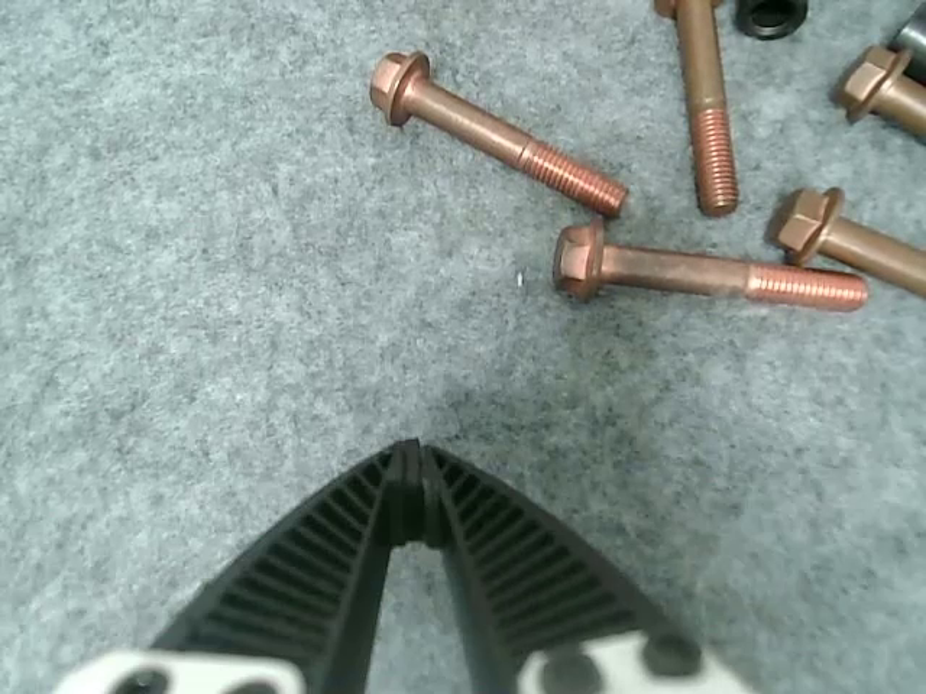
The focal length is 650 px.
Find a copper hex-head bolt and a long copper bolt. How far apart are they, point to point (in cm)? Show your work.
Copper hex-head bolt: at (876, 86), depth ≈ 16.7 cm
Long copper bolt: at (402, 93), depth ≈ 17.5 cm
Gap in the image plane ≈ 12.2 cm
Depth gap = 17.5 - 16.7 = 0.8 cm
Total distance = √(gap in the image plane² + depth gap²) = √(12.2² + 0.8²) = 12.2 cm
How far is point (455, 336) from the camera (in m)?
0.169
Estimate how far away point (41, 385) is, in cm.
17.0
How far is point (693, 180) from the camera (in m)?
0.178
